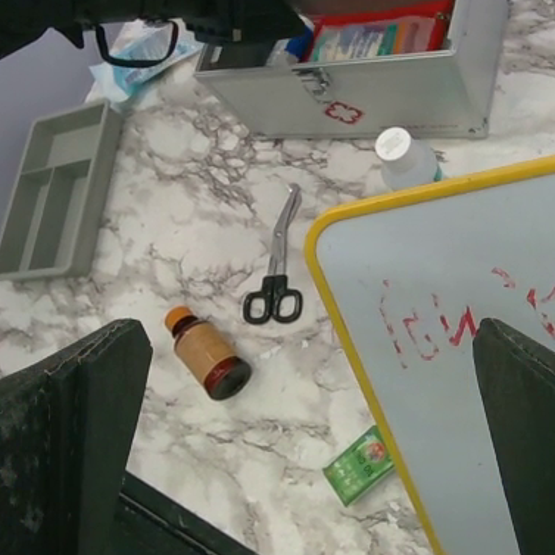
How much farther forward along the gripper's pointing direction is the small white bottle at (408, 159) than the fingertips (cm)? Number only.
26.0
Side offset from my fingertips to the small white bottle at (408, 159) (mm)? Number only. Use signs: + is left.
-67
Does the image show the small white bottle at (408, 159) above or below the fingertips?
above
